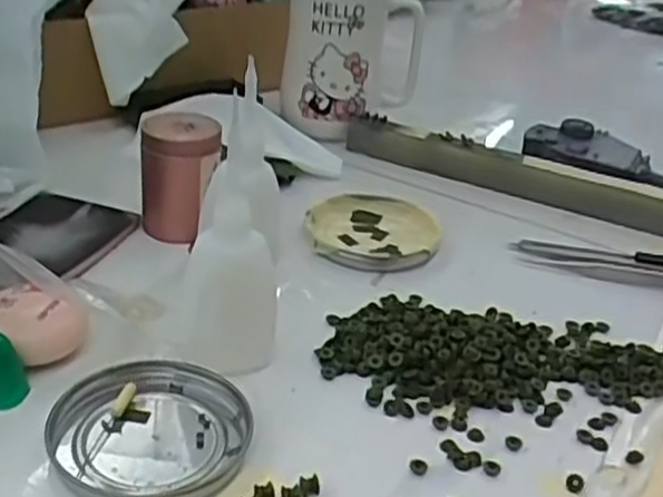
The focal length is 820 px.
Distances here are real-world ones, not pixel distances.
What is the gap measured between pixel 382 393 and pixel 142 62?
0.334 metres

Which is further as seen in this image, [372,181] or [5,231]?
[372,181]

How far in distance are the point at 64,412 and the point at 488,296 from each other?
0.276 metres

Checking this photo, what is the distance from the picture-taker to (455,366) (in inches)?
14.94

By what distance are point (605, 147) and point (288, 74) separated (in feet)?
0.779

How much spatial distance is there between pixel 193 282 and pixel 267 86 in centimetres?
34.5

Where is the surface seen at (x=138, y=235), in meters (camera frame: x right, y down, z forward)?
(-0.112, -0.007, 0.476)

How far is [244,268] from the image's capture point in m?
0.357

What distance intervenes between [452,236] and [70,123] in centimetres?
31.8

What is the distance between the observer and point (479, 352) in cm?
38.4

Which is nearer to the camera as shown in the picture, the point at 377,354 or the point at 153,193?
the point at 377,354

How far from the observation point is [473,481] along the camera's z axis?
32.9cm

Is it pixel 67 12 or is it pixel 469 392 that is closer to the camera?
pixel 469 392

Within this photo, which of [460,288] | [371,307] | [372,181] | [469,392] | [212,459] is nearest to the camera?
[212,459]

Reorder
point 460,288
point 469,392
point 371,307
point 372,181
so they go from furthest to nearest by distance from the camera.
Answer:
1. point 372,181
2. point 460,288
3. point 371,307
4. point 469,392

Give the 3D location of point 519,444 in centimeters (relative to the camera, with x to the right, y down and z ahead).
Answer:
(7.9, 8.2, 34.9)

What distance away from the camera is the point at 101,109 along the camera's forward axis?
61.5cm

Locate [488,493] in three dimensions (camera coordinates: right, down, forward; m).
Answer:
(0.062, 0.096, 0.326)

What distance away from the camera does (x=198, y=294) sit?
0.355m

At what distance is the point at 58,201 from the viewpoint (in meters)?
0.496

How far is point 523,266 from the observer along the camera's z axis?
492 mm

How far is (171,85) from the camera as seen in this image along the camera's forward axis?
0.636 metres

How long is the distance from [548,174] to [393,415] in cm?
26.1
